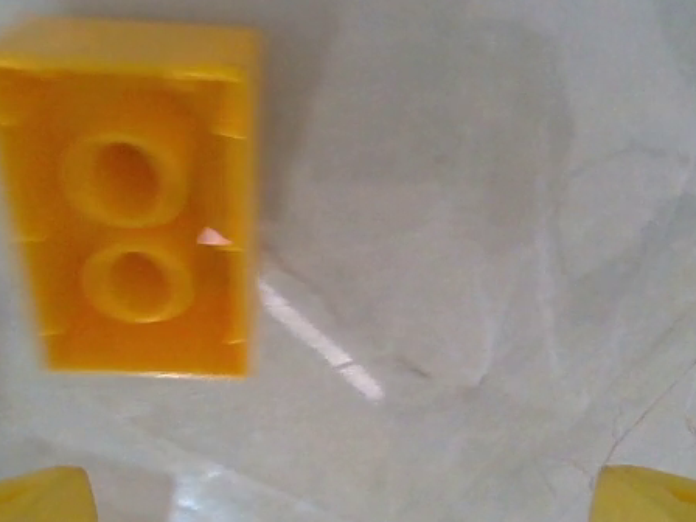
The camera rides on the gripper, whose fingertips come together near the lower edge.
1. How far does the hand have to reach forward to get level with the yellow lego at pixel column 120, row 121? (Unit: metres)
Around 0.008 m.
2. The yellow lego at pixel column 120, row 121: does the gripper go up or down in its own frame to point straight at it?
Up.
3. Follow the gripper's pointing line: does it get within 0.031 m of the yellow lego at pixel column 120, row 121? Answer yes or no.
No.
